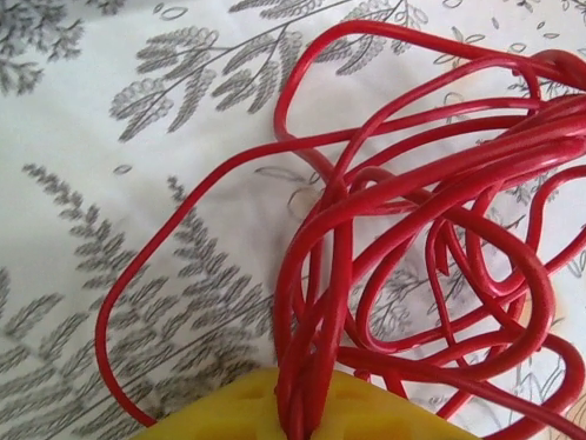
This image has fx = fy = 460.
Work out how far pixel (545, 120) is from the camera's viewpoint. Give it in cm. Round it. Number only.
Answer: 7
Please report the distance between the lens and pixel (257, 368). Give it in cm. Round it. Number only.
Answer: 10
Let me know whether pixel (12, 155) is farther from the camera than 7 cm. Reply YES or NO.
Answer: YES
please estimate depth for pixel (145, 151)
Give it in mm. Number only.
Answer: 99
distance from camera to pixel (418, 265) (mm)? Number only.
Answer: 112
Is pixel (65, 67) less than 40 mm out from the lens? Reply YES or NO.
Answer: NO
